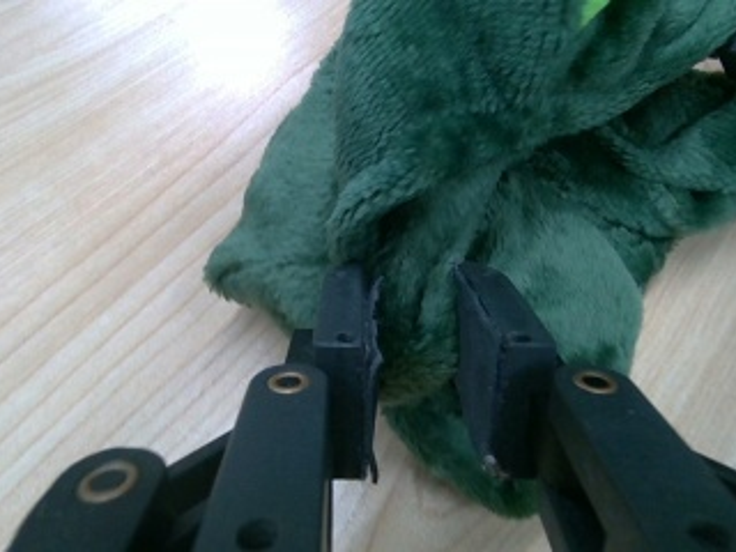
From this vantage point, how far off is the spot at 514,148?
9.8 centimetres
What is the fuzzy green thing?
It is a piece of soft, plush fabric.
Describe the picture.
A dark gripper's two jaws are around part of a crumpled, plush green fabric on a light wood-grain surface.
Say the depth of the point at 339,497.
12.8 centimetres
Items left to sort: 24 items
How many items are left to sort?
24 items
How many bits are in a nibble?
Four bits
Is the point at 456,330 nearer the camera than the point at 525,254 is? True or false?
true
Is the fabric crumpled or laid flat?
The fabric is crumpled.
